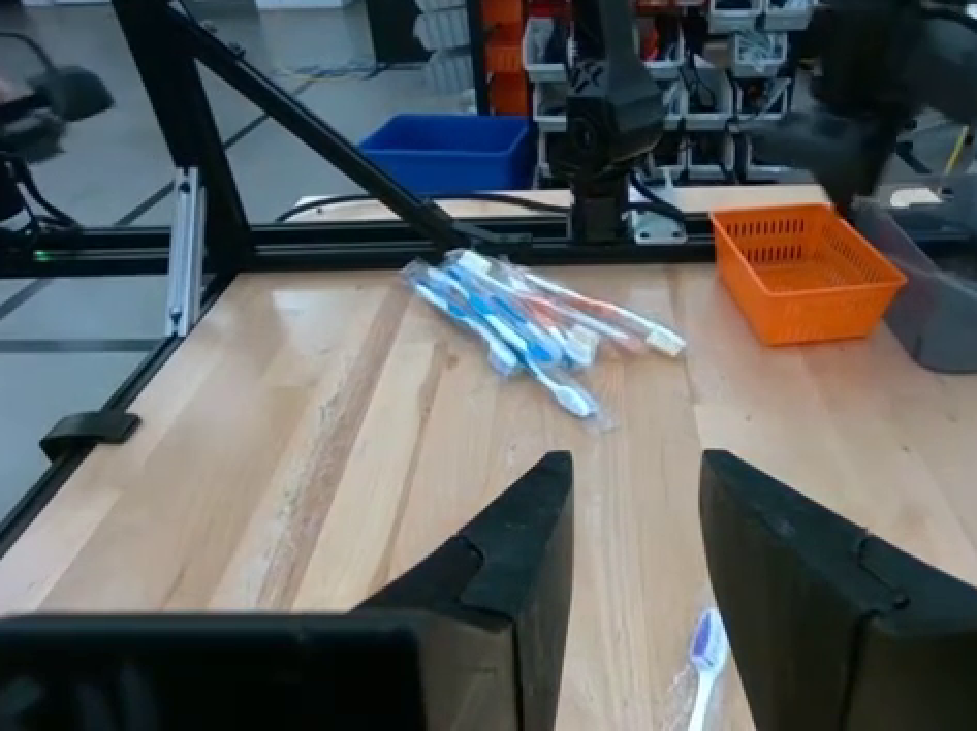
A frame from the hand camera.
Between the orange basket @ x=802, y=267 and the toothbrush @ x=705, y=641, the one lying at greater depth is the orange basket.
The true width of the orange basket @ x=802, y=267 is 0.13 meters.
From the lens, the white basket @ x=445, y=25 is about 2.52 meters away.
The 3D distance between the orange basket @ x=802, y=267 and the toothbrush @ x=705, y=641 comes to 0.40 meters.
